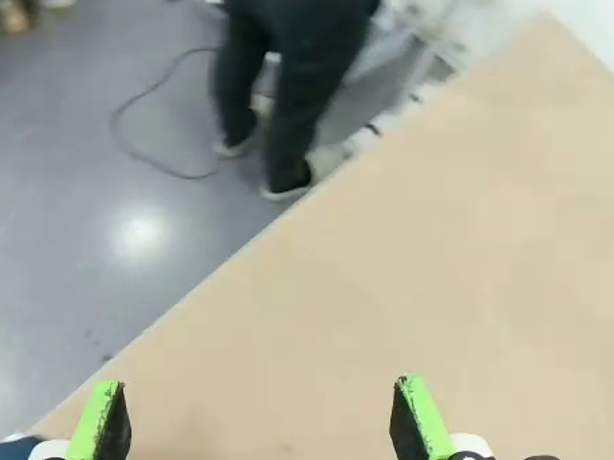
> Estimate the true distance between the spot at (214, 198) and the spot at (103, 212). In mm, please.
350
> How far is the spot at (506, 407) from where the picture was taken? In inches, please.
20.1
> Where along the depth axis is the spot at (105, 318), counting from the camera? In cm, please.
131.5
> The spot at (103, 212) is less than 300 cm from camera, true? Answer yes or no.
Yes.
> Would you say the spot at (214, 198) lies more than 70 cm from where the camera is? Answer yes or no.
Yes.
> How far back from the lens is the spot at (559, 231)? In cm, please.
60.1
